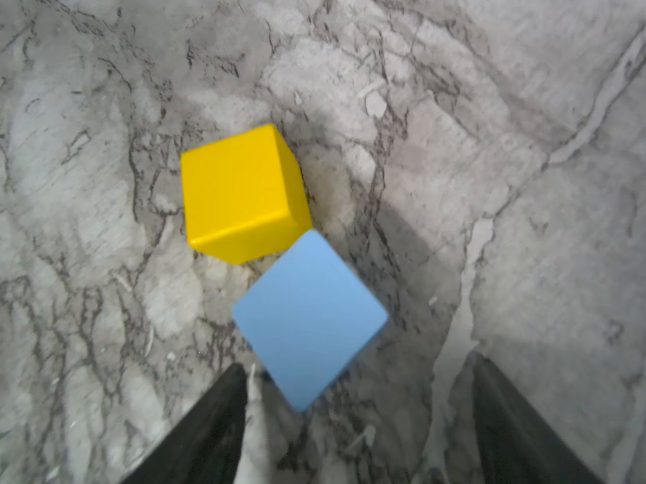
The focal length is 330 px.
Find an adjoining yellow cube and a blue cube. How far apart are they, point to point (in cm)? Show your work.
Adjoining yellow cube: at (247, 214), depth ≈ 9.4 cm
Blue cube: at (309, 314), depth ≈ 8.3 cm
Difference in the image plane ≈ 3.0 cm
Depth difference = 9.4 − 8.3 = 1.1 cm
Distance = √(difference in the image plane² + depth difference²) = √(3.0² + 1.1²) = 3.2 cm
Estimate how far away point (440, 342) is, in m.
0.106
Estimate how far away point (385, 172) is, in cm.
12.8
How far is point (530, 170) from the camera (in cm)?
12.1
